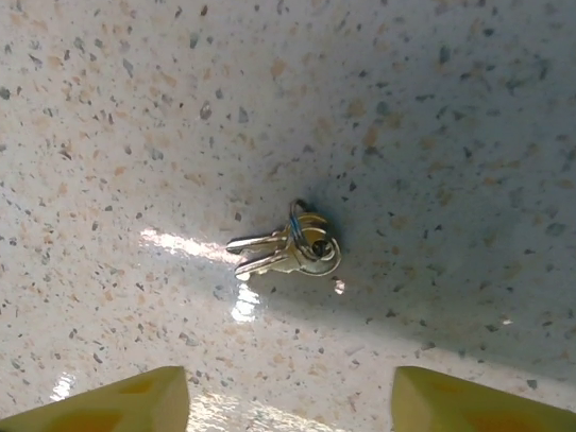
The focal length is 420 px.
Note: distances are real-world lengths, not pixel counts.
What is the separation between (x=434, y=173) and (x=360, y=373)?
0.188ft

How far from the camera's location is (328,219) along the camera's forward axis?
103 millimetres

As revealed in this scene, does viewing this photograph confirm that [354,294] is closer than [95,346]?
Yes

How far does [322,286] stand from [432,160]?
0.041 m

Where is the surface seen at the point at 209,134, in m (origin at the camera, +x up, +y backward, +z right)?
(0.021, -0.105, -0.020)

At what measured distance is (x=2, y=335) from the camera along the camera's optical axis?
0.482 ft

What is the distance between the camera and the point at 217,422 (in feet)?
0.430

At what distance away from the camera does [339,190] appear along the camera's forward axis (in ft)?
0.329

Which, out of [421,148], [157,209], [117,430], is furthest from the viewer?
[157,209]

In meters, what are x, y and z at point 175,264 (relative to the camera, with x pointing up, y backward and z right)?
(-0.014, -0.119, -0.032)

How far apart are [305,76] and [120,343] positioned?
0.101m

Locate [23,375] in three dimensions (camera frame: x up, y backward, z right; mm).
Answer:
(-59, -150, -98)

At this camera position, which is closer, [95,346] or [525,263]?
[525,263]

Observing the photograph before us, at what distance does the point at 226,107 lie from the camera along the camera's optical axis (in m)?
0.102

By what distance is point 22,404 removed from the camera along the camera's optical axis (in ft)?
0.508

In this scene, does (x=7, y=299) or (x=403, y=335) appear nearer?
(x=403, y=335)

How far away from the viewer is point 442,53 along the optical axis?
0.087 m

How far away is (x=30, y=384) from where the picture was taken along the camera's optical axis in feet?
0.494

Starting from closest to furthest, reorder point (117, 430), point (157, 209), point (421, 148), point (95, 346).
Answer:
1. point (117, 430)
2. point (421, 148)
3. point (157, 209)
4. point (95, 346)

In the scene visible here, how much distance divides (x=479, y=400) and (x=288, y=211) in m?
0.058

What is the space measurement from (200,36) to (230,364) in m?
0.091

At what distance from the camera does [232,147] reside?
10.5cm

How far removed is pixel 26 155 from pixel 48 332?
6.1cm
